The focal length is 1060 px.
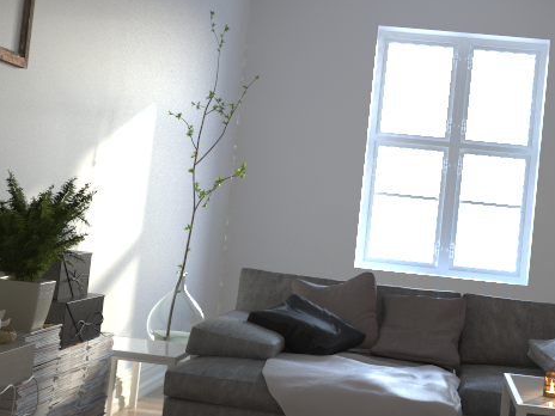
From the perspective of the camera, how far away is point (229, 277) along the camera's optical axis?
7.54 m

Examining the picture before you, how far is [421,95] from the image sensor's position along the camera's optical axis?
24.9 ft

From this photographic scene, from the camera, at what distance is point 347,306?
4956 mm

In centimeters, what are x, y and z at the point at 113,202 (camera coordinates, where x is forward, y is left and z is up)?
(491, 75, 3)

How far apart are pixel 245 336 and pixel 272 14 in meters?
3.75

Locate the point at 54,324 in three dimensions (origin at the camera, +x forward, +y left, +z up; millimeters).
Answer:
(3608, 740, -387)

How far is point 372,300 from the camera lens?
4.99 metres

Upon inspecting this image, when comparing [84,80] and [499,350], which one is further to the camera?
[499,350]

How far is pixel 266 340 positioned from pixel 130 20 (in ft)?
5.34

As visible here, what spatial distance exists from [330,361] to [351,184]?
10.4 feet

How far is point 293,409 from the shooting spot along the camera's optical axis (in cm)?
384

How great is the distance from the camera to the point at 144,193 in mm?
5396

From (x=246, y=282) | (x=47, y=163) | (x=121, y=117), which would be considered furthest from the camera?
(x=246, y=282)

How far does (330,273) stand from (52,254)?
4109 mm

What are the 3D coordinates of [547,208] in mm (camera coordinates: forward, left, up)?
(7214, -1858, -5)

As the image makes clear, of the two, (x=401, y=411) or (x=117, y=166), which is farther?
(x=117, y=166)

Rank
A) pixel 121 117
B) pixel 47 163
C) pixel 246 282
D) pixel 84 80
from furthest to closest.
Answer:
pixel 246 282, pixel 121 117, pixel 84 80, pixel 47 163

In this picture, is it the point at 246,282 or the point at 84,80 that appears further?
the point at 246,282

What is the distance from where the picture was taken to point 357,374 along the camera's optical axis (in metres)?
4.04

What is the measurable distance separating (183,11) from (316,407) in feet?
8.90

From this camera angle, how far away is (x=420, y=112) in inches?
299

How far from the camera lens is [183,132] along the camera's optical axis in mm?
6055

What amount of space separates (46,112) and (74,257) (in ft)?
2.36
